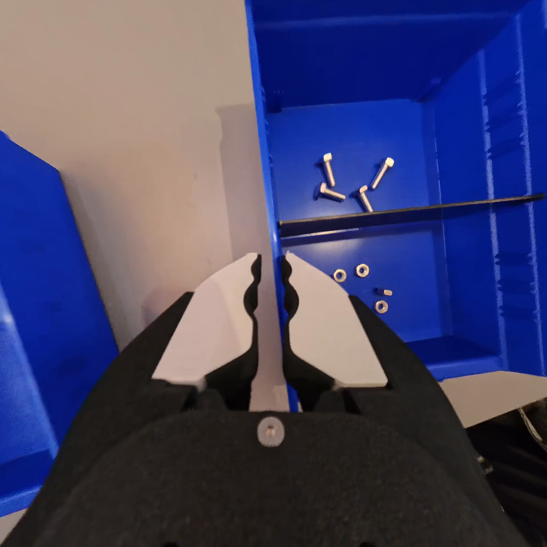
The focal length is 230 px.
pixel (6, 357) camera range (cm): 23
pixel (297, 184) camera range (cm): 24
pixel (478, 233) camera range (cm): 22
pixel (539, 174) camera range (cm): 17
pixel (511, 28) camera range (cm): 18
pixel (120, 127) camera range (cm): 23
